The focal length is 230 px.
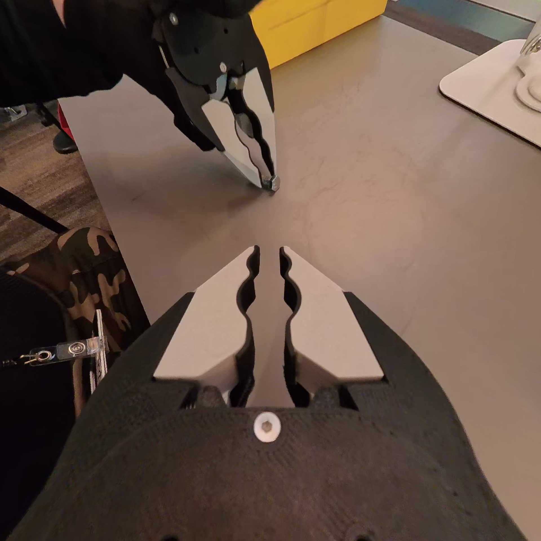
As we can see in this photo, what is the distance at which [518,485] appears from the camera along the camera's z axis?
0.157 m

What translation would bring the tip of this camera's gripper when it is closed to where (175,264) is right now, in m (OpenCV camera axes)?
(-0.110, 0.008, 0.108)

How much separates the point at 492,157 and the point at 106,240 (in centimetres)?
49.9

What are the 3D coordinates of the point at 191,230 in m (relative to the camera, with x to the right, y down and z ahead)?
(-0.096, -0.048, 0.276)

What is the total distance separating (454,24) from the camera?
0.374m

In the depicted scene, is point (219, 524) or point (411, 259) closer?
point (219, 524)

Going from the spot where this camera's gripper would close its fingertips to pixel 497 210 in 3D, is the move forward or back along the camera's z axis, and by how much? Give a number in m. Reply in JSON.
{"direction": "forward", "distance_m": 0.086}

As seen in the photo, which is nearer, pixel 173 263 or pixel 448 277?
pixel 448 277

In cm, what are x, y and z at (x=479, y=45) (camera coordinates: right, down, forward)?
(31.8, -34.1, 34.4)

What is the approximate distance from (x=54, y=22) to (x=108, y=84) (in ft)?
0.171

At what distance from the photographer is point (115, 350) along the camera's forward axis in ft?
0.854

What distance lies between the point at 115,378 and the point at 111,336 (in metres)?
0.252

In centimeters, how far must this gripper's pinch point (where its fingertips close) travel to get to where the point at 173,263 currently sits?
15.6

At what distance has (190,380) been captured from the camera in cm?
6.3

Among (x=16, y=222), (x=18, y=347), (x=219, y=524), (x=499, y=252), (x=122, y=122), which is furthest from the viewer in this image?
(x=16, y=222)

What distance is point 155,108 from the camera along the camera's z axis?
0.383m

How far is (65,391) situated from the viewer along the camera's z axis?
0.203m

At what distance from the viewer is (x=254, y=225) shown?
268mm

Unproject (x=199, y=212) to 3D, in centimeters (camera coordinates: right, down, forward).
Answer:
(-8.9, -7.2, 28.5)

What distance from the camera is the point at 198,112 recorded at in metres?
0.201

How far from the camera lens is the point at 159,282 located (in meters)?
0.253

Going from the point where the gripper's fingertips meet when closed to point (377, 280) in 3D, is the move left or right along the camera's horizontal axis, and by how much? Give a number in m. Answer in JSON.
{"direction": "right", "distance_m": 0.106}

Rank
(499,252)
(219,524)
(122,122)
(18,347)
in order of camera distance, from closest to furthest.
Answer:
(219,524) < (18,347) < (499,252) < (122,122)

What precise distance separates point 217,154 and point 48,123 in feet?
7.259

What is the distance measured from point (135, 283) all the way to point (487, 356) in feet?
1.133

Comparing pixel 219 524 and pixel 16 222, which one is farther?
pixel 16 222

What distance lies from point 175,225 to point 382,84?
36.4 cm
